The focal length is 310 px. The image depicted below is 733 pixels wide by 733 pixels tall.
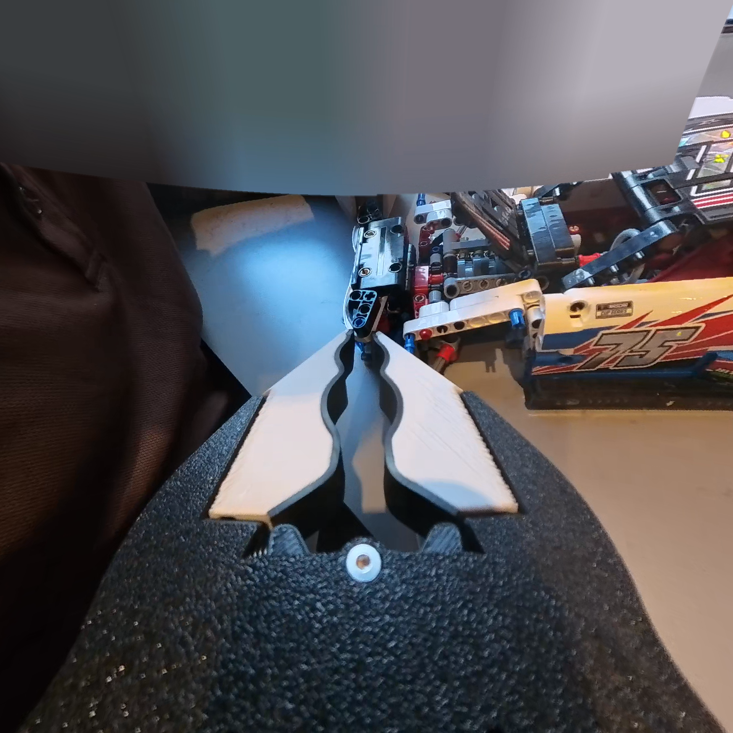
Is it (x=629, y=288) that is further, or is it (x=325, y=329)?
(x=325, y=329)

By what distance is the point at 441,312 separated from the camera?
0.151m

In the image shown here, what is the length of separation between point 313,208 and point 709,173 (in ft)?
0.906

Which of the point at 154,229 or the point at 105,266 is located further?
the point at 154,229

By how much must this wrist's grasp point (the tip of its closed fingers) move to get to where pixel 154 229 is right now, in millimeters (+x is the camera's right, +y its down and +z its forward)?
(-135, -74, 44)

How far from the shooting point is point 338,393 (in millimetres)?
102

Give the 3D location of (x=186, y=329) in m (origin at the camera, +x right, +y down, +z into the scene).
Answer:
(-0.112, -0.023, 0.192)

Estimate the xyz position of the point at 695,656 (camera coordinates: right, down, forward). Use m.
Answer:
(0.103, 0.091, 0.097)

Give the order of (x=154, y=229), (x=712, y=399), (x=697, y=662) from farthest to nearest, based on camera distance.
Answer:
(x=154, y=229)
(x=712, y=399)
(x=697, y=662)

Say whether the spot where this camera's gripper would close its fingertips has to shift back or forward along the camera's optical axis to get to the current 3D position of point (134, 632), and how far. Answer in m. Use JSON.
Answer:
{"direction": "back", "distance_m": 0.106}

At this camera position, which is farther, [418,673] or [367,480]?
[367,480]

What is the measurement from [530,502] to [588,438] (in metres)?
0.097

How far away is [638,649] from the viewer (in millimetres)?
46

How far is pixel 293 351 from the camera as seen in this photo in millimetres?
207

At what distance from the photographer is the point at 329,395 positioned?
96 millimetres

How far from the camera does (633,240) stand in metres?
0.114

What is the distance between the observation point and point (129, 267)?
0.174 meters

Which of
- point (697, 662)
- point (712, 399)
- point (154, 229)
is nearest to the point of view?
point (697, 662)

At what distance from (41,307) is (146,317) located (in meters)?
0.047

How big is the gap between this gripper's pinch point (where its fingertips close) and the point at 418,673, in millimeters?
125

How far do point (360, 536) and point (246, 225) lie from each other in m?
0.311

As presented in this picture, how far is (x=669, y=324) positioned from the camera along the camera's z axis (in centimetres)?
11.7

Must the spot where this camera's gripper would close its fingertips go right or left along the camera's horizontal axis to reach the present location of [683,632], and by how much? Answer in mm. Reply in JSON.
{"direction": "right", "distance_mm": 103}

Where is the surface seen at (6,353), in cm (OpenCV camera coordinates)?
(-12.9, -0.5, 11.0)

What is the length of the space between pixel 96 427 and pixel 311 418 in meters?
0.110

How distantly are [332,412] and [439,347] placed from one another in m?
0.087

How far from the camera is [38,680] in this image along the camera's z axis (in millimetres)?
135
